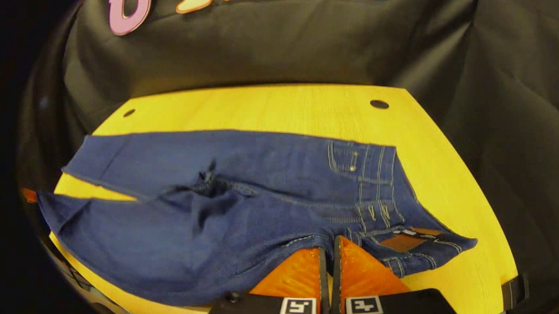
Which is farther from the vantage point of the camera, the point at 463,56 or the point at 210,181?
the point at 463,56

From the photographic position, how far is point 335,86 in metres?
0.607

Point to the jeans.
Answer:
[186, 239]

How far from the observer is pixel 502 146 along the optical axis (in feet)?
1.393

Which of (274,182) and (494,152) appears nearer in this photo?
(274,182)

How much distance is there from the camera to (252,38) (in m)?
0.509

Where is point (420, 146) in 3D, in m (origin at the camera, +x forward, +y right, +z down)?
(0.365, 0.286, -0.023)

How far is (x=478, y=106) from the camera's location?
504mm

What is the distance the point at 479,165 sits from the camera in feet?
1.820

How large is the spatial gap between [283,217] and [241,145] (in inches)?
7.11

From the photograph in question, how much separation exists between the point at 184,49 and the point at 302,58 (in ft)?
1.231

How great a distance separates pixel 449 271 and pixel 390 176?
0.195 meters

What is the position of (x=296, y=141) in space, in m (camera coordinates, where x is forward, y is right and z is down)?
(0.379, 0.030, -0.031)

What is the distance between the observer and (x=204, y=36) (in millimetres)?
502

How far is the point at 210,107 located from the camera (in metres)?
0.554

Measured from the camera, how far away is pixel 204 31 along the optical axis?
489mm

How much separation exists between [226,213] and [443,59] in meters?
0.846

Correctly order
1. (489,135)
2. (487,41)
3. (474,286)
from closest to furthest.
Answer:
(474,286)
(487,41)
(489,135)
